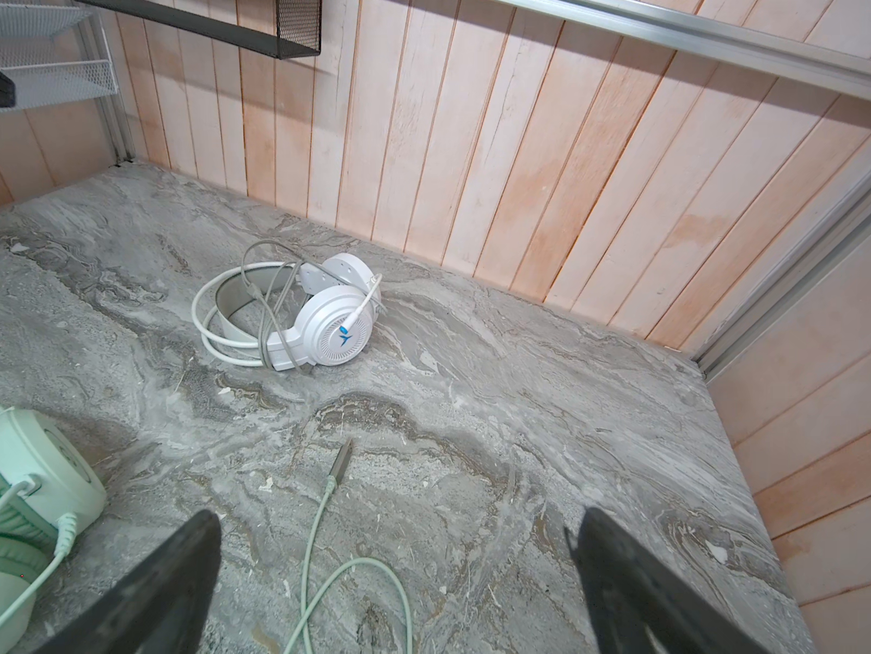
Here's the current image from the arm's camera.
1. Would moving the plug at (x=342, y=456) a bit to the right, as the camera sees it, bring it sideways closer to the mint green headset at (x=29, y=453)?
no
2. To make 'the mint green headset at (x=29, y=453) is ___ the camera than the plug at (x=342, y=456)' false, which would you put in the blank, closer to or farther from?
farther from
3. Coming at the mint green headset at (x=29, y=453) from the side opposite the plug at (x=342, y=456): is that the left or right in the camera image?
left
